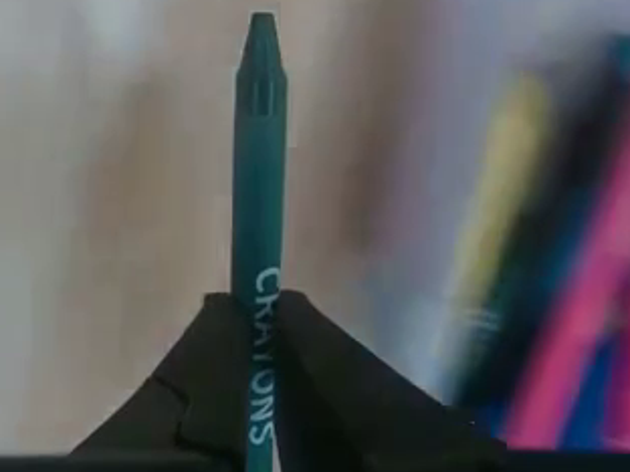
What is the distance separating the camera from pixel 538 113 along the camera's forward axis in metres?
0.202

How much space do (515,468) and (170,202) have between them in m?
0.120

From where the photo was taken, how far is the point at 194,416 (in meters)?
0.065

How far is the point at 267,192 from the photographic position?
0.095 meters

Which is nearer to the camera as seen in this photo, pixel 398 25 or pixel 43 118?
pixel 43 118

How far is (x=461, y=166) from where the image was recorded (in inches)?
7.49

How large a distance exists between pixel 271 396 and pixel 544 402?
13.0cm

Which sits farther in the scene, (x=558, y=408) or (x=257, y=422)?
(x=558, y=408)

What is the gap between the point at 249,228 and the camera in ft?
0.312

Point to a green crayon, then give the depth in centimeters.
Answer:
(259, 224), 9.5 centimeters

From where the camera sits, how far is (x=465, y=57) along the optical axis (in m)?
0.183

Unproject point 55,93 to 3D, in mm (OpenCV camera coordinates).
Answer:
(-53, -29, 126)

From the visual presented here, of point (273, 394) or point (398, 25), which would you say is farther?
point (398, 25)

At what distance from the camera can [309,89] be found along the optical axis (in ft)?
0.526

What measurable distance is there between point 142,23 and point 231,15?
21mm

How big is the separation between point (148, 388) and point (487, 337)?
145 mm

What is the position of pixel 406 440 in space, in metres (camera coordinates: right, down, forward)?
(0.008, 0.019, 0.065)

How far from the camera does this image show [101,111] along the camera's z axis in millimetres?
133
